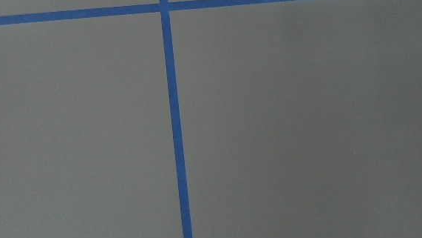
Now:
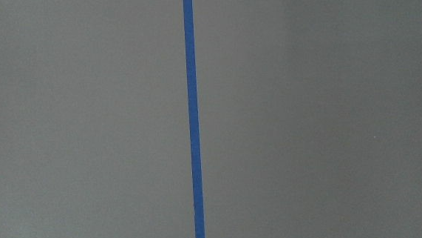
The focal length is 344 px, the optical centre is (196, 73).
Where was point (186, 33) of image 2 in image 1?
[167, 63]
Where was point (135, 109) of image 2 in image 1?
[120, 138]
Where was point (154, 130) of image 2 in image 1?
[139, 158]
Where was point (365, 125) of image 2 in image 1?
[344, 142]
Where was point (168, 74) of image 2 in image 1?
[151, 103]
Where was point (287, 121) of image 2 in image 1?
[269, 143]
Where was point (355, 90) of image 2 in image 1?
[332, 108]
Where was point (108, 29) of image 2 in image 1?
[91, 62]
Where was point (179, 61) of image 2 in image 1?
[161, 89]
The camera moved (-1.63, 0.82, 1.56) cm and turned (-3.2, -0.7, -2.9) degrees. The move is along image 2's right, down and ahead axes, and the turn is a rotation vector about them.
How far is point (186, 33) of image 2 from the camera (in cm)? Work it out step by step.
In image 1: (167, 63)
Lens distortion: small
With the camera's turn undone = (167, 63) rotated by (3.2, 0.7, 2.9) degrees = (172, 42)
Parallax in x = 172 - 186 = -14 px
Pixels from centre = 172 - 196 = -24 px
Depth = (focal length * move right - pixels from centre * move ahead) / parallax = (344 * (-1.63) - (-24) * 1.56) / (-14) = (-560.72 - (-37.44)) / (-14) = -523.28 / (-14) = 37.4 cm
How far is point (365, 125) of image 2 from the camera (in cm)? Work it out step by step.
In image 1: (344, 142)
Lens distortion: small
With the camera's turn undone = (344, 142) rotated by (3.2, 0.7, 2.9) degrees = (344, 130)
Parallax in x = 344 - 365 = -21 px
Pixels from centre = 344 - 196 = 148 px
Depth = (focal length * move right - pixels from centre * move ahead) / parallax = (344 * (-1.63) - 148 * 1.56) / (-21) = (-560.72 - 230.88) / (-21) = -791.6 / (-21) = 37.7 cm
